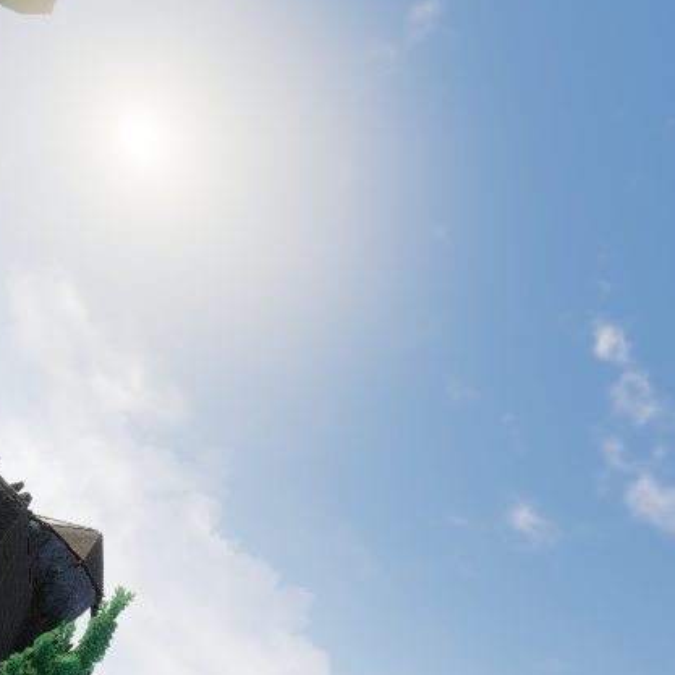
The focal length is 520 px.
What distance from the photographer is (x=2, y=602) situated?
50.7 feet

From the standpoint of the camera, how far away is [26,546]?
54.5ft

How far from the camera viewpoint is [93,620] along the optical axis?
14.4 metres

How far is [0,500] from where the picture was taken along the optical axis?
564 inches

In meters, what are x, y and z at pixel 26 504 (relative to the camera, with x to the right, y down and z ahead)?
(-9.51, 5.21, 14.81)

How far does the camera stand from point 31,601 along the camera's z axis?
2080cm

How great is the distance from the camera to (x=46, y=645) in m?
13.1

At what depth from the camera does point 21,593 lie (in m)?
18.2

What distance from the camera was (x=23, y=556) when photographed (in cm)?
1652

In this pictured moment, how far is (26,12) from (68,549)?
2215cm

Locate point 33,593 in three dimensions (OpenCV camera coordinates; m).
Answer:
(-14.10, 11.98, 21.90)

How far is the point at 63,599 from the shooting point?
2279 cm

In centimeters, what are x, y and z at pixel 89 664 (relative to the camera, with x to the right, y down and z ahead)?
(-721, 959, 1359)
